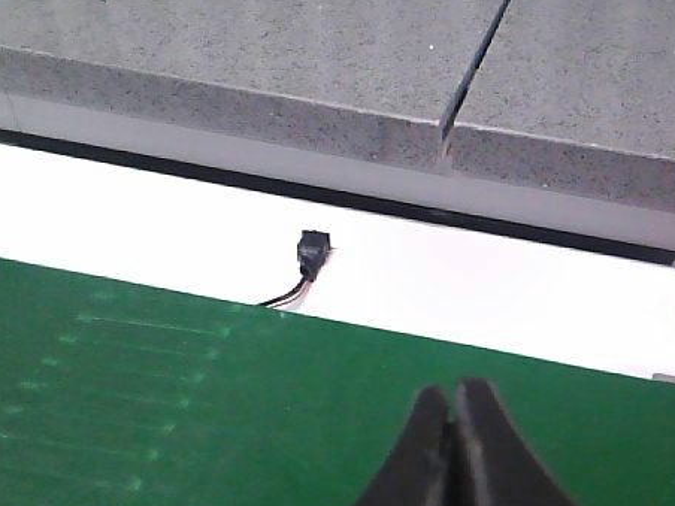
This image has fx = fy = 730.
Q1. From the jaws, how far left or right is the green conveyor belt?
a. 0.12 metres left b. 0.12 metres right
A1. a.

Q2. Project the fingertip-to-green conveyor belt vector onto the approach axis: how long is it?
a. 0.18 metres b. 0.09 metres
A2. a.

